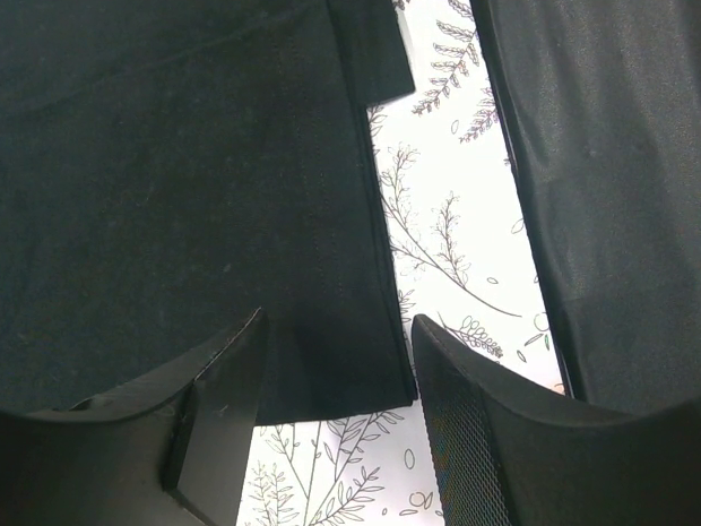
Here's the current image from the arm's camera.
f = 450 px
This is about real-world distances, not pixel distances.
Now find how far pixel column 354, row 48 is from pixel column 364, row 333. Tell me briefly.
roughly 0.105 m
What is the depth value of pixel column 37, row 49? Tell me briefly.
It's about 0.173 m away.
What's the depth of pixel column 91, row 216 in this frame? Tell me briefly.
It's 0.175 m away.
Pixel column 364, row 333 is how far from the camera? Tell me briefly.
I'd say 0.167 m.
